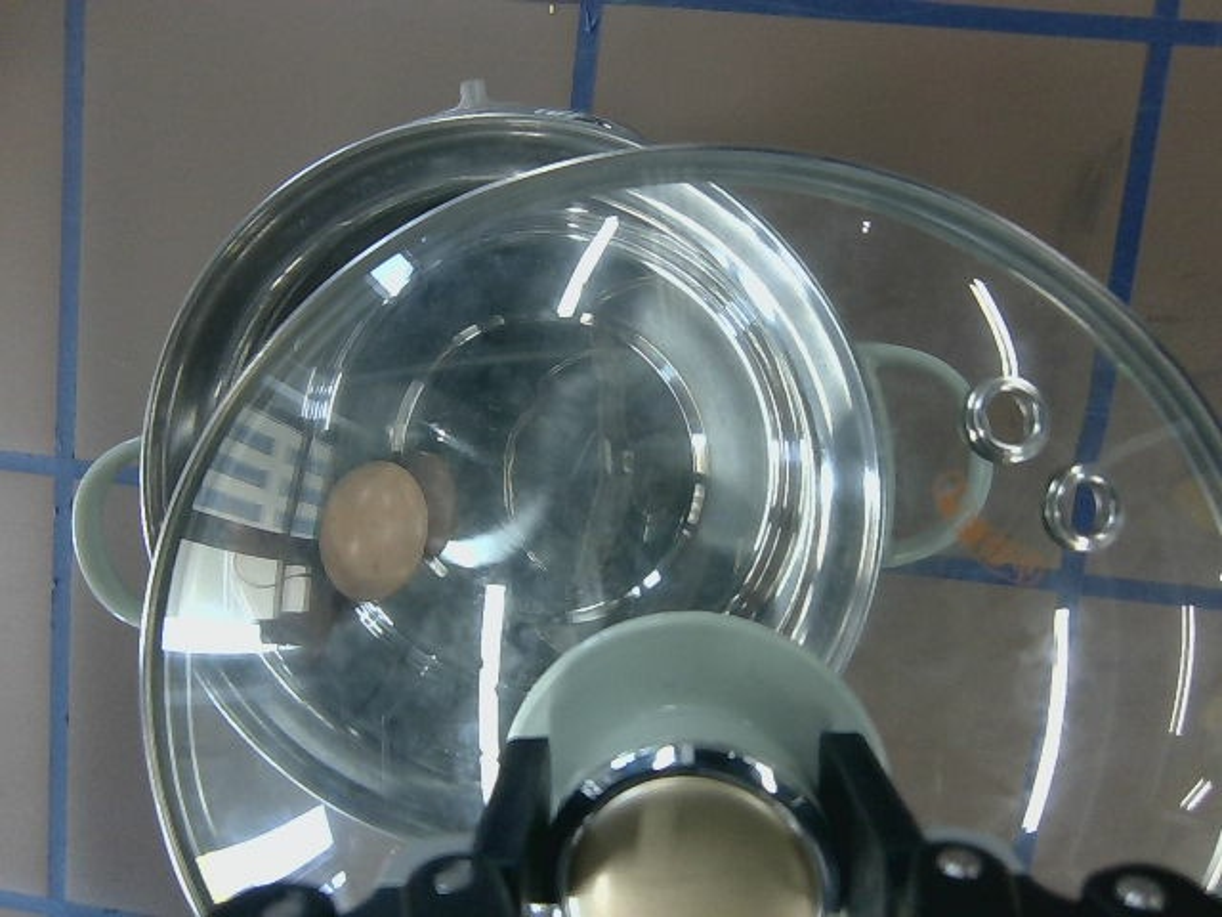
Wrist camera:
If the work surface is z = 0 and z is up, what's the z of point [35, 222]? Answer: It's 0.0cm up.
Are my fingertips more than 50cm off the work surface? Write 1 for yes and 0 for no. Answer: 0
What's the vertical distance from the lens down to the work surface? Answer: It's 40.6cm up.
